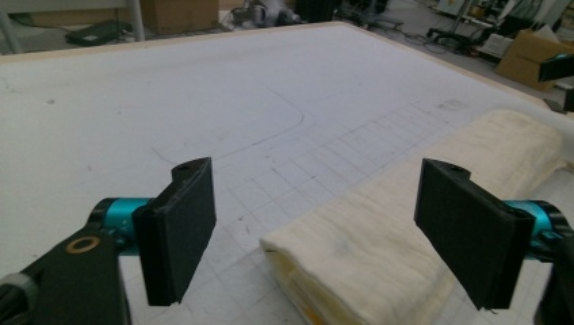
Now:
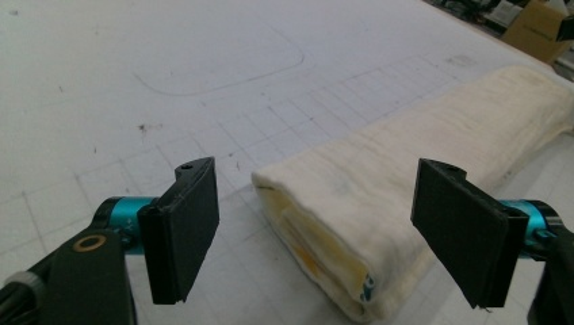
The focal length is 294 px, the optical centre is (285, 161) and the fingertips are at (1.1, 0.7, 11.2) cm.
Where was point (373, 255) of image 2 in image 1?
[372, 316]
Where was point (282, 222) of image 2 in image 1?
[289, 284]
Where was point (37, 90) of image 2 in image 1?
[69, 171]
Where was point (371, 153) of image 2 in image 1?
[368, 212]
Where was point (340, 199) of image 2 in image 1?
[341, 260]
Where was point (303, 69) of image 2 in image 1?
[303, 129]
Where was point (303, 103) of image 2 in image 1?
[305, 162]
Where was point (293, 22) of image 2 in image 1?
[291, 83]
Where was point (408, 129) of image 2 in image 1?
[402, 183]
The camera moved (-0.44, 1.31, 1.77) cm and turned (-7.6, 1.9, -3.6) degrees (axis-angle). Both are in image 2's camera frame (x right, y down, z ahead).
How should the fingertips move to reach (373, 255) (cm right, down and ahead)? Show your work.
In image 1: (372, 316)
Lens distortion: small
Without the rotation = (372, 316) rotated by (7.6, -1.9, 3.6) degrees = (349, 273)
Parallax in x = 349 − 373 = -24 px
Pixels from centre = 349 − 285 = 64 px
Depth = (focal length × move right − pixels from centre × move ahead) ÷ parallax = (294 × (-0.44) − 64 × 1.77) ÷ (-24) = (-129.36 − 113.28) ÷ (-24) = -242.64 ÷ (-24) = 10.1 cm
Right of the camera = (x − centre x) × depth ÷ focal length = (373 − 285) × 10.1 ÷ 294 = 3.0 cm
Down from the camera = (y − centre y) × depth ÷ focal length = (255 − 161) × 10.1 ÷ 294 = 3.2 cm
From the fingertips = (right, down, depth) − fingertips = (3.0, 3.2, 10.1) − (1.1, 0.7, 11.2) = (1.9, 2.5, -1.1) cm
Between the fingers? no
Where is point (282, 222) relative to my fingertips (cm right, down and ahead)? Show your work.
In image 1: (289, 284)
Lens distortion: small
Without the rotation = (289, 284) rotated by (7.6, -1.9, 3.6) degrees = (273, 240)
Parallax in y = 240 − 222 = 18 px
Pixels from centre = 240 − 161 = 79 px
Depth = (focal length × move down − pixels from centre × move ahead) ÷ parallax = (294 × 1.31 − 79 × 1.77) ÷ 18 = (385.14 − 139.83) ÷ 18 = 245.31 ÷ 18 = 13.6 cm
Right of the camera = (x − centre x) × depth ÷ focal length = (282 − 285) × 13.6 ÷ 294 = -0.1 cm
Down from the camera = (y − centre y) × depth ÷ focal length = (222 − 161) × 13.6 ÷ 294 = 2.8 cm
From the fingertips = (right, down, depth) − fingertips = (-0.1, 2.8, 13.6) − (1.1, 0.7, 11.2) = (-1.2, 2.1, 2.4) cm
Between the fingers? no
